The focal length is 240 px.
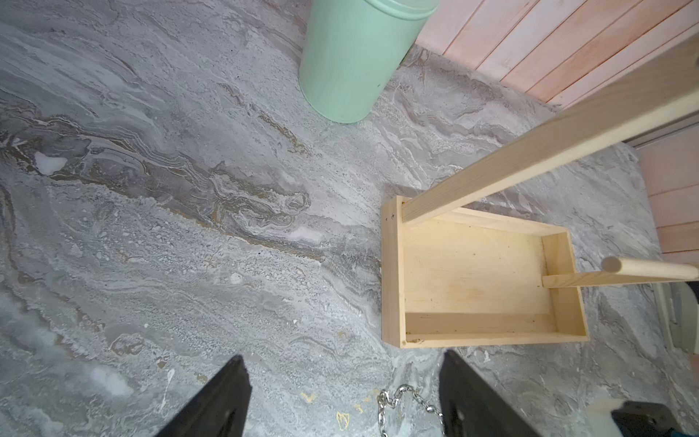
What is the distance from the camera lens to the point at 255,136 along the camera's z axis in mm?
274

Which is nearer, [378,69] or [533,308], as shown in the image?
[378,69]

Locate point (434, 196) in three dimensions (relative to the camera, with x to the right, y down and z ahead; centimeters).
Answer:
(8.3, -2.3, 22.3)

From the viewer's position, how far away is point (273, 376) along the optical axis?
229 millimetres

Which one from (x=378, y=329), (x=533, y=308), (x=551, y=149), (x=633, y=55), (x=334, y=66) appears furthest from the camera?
(x=633, y=55)

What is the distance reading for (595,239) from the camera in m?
0.448

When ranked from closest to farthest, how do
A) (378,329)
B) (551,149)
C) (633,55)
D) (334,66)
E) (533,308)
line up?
(551,149)
(334,66)
(378,329)
(533,308)
(633,55)

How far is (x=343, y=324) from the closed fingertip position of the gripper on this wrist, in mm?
174

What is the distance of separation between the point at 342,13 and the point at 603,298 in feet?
1.883

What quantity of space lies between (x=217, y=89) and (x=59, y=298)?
0.226m

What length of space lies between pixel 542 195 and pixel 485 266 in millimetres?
197

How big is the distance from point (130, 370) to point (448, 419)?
24.1 cm

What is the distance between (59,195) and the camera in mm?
206

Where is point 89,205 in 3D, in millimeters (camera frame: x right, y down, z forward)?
(-219, -15, 211)

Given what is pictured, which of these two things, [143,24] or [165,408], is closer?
[165,408]

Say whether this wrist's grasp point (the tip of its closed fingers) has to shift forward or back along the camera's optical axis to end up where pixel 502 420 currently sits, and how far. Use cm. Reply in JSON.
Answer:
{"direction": "back", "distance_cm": 3.4}

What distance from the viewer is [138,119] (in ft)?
0.782

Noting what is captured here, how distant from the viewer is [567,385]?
35.0 cm

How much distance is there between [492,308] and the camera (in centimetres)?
33.0

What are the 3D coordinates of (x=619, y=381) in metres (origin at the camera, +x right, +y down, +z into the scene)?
(0.443, 0.237, 0.390)

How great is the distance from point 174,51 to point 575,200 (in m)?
0.655

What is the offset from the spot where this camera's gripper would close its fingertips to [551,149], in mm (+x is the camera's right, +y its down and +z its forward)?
(116, -89, 41)

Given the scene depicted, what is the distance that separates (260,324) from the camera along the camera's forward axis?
0.771ft

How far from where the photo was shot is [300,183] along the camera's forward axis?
0.279 meters

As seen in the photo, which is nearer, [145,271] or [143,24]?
[145,271]

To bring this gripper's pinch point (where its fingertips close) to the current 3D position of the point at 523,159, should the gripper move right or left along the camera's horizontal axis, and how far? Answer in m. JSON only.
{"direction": "right", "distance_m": 0.111}

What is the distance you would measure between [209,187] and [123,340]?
0.139 metres
